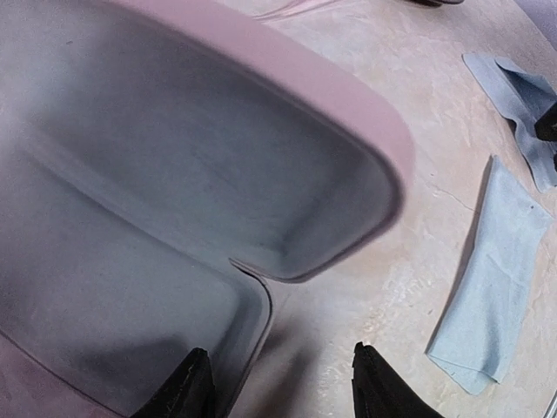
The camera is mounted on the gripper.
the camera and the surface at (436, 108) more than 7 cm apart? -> Yes.
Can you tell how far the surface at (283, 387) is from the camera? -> Approximately 10.4 cm.
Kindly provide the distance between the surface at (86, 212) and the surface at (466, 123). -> Approximately 21.7 cm.
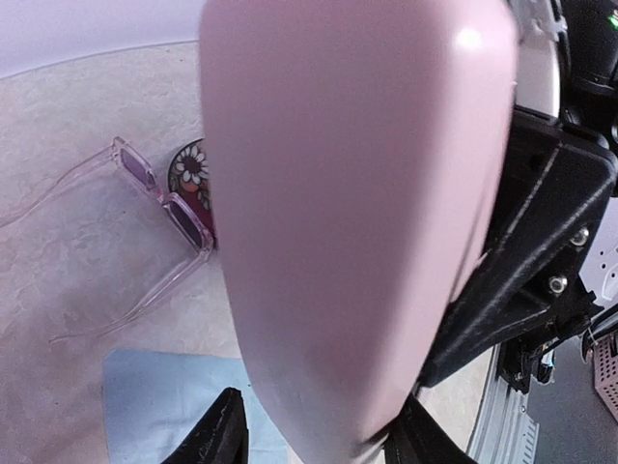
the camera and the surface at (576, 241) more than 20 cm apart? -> No.
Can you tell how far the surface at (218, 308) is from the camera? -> Approximately 27.3 cm.
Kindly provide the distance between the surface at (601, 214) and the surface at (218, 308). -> Approximately 26.5 cm.
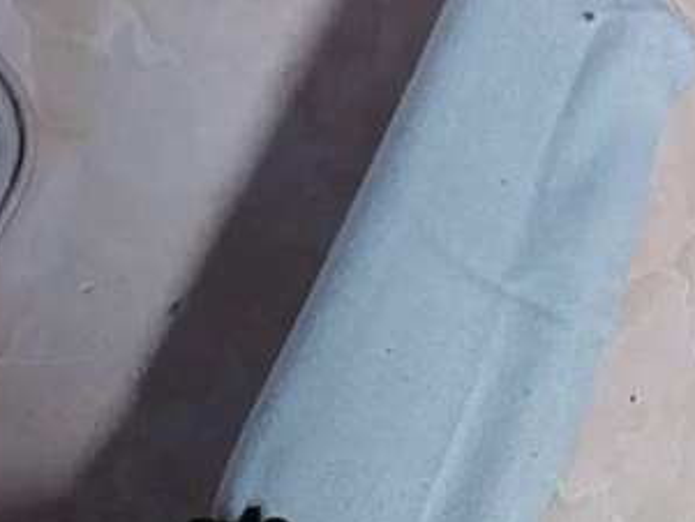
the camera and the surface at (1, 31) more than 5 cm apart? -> Yes.
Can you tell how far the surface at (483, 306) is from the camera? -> Approximately 13.4 cm.
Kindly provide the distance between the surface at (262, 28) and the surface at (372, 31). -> Approximately 1.9 cm.
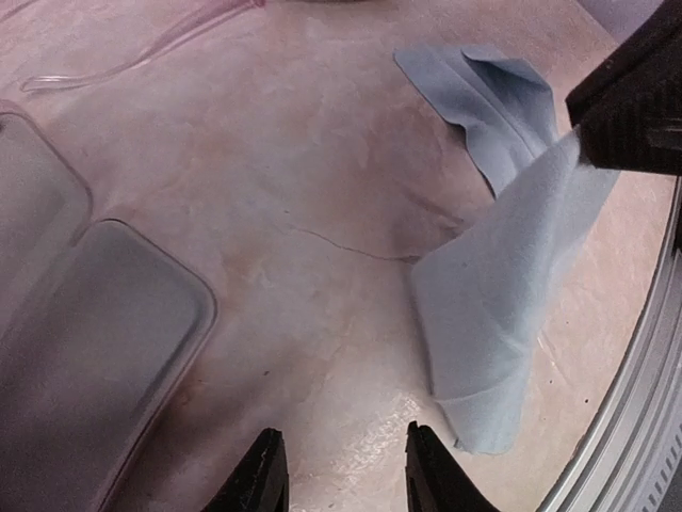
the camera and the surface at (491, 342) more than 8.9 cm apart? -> Yes.
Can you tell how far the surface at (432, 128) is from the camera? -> Approximately 20.3 cm.
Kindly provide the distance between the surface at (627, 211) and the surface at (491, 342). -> Approximately 21.0 cm.
